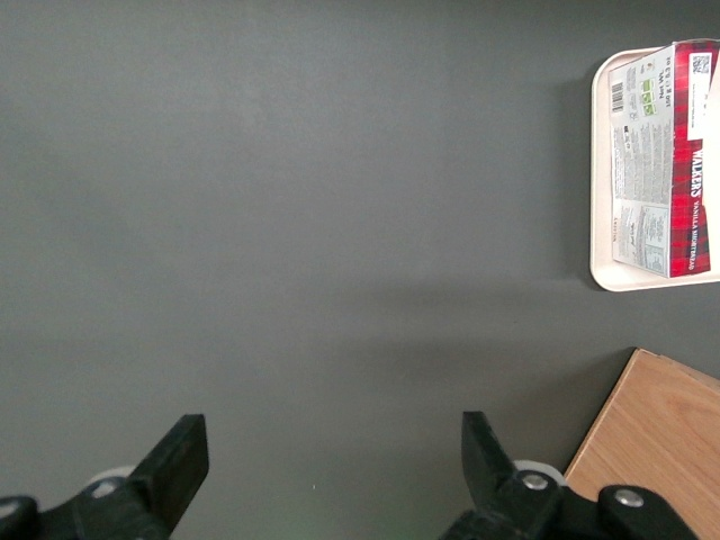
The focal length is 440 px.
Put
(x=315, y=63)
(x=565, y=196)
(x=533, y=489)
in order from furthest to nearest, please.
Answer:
(x=565, y=196) → (x=315, y=63) → (x=533, y=489)

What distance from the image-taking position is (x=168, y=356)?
537 millimetres

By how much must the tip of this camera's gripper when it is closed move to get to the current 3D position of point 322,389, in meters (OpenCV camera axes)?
(-0.039, 0.091, 0.385)

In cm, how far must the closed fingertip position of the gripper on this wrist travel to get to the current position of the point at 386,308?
36.4

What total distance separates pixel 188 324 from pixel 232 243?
0.380 feet

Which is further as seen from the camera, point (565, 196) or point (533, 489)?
point (565, 196)

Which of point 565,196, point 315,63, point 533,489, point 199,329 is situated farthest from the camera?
point 199,329

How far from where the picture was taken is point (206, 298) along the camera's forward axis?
1.712 ft

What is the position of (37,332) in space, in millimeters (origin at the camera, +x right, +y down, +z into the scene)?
(-398, 69, 530)

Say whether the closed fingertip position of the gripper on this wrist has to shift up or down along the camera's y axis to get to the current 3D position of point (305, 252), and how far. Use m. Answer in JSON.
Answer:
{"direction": "up", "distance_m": 0.080}

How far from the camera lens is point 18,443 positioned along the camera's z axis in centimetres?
56.2

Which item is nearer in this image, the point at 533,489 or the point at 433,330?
the point at 533,489

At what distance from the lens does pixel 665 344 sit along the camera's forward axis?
0.539 m

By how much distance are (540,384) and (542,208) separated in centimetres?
22.0

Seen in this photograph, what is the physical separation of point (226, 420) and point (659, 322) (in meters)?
0.554

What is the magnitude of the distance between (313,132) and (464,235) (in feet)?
0.679

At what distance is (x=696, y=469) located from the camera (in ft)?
1.378

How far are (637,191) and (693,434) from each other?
9.86 inches

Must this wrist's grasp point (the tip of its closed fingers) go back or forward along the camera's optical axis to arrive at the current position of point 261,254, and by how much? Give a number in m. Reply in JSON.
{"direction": "forward", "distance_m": 0.347}

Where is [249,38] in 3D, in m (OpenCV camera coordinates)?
(-0.121, -0.252, 0.460)

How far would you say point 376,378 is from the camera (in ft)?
1.787

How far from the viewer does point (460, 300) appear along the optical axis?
52.4 centimetres

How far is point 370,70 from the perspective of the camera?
46.8cm

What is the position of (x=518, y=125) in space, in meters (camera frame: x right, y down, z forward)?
(0.171, -0.166, 0.481)

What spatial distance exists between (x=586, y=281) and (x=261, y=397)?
42.3cm

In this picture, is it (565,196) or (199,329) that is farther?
(199,329)

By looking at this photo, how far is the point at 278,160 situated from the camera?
487 mm
